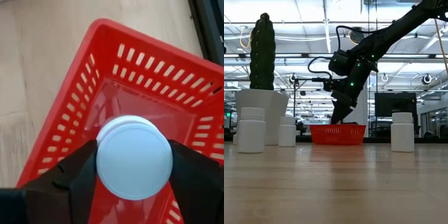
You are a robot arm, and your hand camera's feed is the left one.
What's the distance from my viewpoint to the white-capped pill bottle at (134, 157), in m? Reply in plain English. Depth: 0.087 m.
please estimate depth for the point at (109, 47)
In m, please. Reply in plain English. 0.130 m from the camera.
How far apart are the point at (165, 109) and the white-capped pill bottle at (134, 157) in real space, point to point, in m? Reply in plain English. Straight line: 0.091 m.
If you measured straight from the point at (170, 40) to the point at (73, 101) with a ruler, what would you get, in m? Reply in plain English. Around 0.111 m, point to point.
